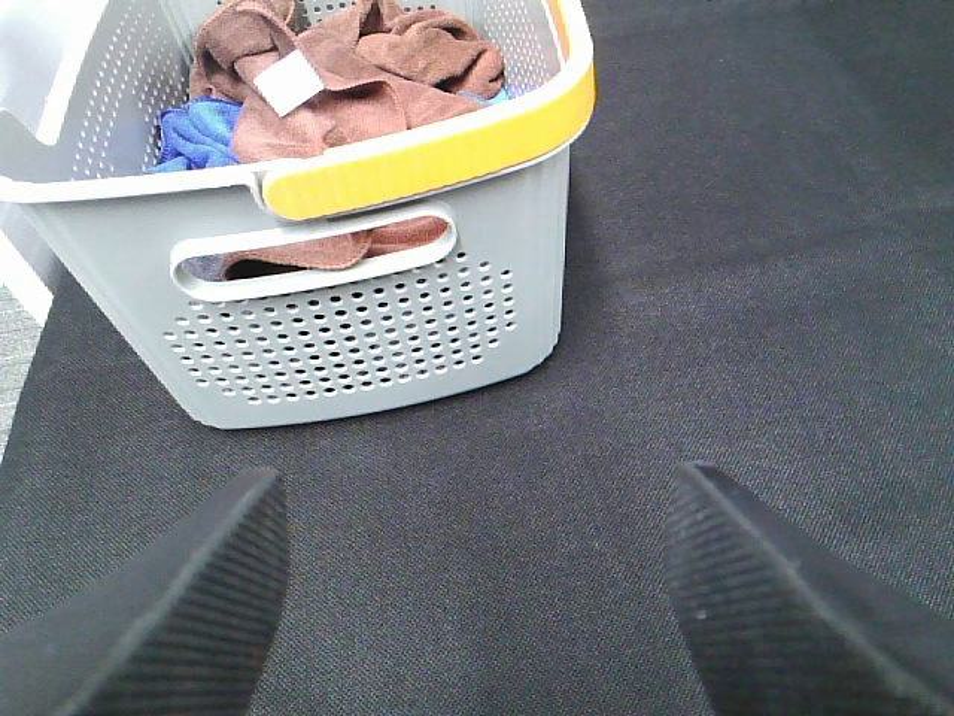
Query: In the eye-in-hand camera, how far vertically is the blue cloth at (197, 130) from the gripper's approach line?
Result: 20 mm up
Query: To get my fingers lined up with the blue cloth at (197, 130), which way and how far do I move sideways?
(A) 176 mm to the right
(B) 176 mm to the left
Result: B
Query: Sideways and up-down adjustment to point the claw at the small white tag?
(A) 106 mm to the right / 51 mm down
(B) 106 mm to the right / 51 mm up
(C) 106 mm to the left / 51 mm down
(D) 106 mm to the left / 51 mm up
Result: D
Query: Gripper aimed at the basket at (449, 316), within 30 mm?
(A) Yes
(B) No
Result: B
